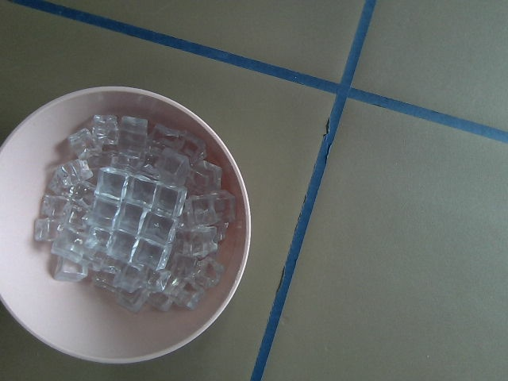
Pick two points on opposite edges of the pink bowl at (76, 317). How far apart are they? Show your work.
True size ≈ 20.1 cm
Opposite edges: (125, 87), (125, 362)
Size in the image = 362 - 87 = 275 px
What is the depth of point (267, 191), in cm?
35.5
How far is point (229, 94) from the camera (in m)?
0.355
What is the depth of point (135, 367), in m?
0.363
